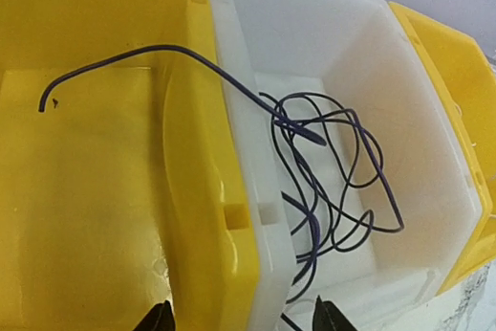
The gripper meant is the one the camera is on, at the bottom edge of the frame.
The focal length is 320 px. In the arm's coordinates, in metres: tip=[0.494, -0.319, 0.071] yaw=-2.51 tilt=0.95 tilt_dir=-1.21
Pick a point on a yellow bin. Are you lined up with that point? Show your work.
Yellow bin: at (87, 211)
Where the gripper would land if lowered straight down: (244, 318)
Gap right in the picture ~ -0.060 m
Gap up in the picture ~ 0.045 m
Picture right, in the arm's axes = (cos(yaw), sin(yaw)) = (cos(-2.51), sin(-2.51)) = (-0.807, -0.590)
Picture up, in the arm's axes = (-sin(yaw), cos(yaw)) = (0.590, -0.807)
Move = gap right * picture right + gap up * picture up = -0.060 * (-0.807, -0.590) + 0.045 * (0.590, -0.807) = (0.075, -0.001) m
Target = tip + move = (0.494, -0.319) + (0.075, -0.001) = (0.569, -0.320) m
Length of the move = sqrt(0.075**2 + (-0.001)**2) = 0.075 m
Lined up (within 0.02 m)? 0.075 >= 0.02, so no
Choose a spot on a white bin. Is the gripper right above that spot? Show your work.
White bin: at (293, 32)
Where the gripper would land if lowered straight down: (244, 318)
Gap right in the picture ~ 0.038 m
Gap up in the picture ~ 0.150 m
Picture right, in the arm's axes = (cos(yaw), sin(yaw)) = (cos(-2.51), sin(-2.51)) = (-0.807, -0.590)
Picture up, in the arm's axes = (-sin(yaw), cos(yaw)) = (0.590, -0.807)
Move = gap right * picture right + gap up * picture up = 0.038 * (-0.807, -0.590) + 0.150 * (0.590, -0.807) = (0.058, -0.143) m
Target = tip + move = (0.494, -0.319) + (0.058, -0.143) = (0.552, -0.462) m
Length of the move = sqrt(0.058**2 + (-0.143)**2) = 0.154 m
Lined up (within 0.02 m)? 0.154 >= 0.02, so no
